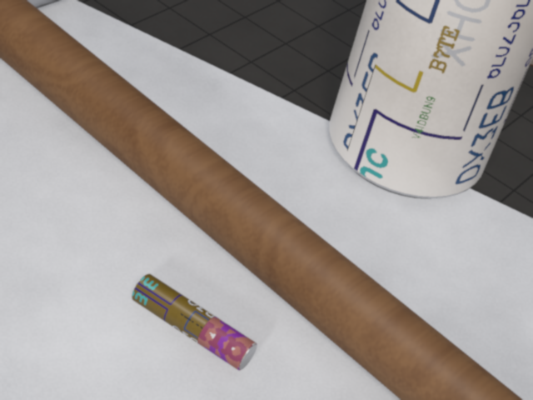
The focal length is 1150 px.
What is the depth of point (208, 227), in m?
0.400
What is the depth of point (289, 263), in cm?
38.2
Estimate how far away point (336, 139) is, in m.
0.458
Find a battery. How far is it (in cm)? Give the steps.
Position in the image: (194, 322)
Opposite edges: (136, 283), (251, 359)
Size in pixels = sqrt((251 - 136)**2 + (359 - 283)**2) = 138 px
True size ~ 4.5 cm
Distance = focal length * true size / size in pixels = 1150 * 4.5 / 138 = 37.5 cm
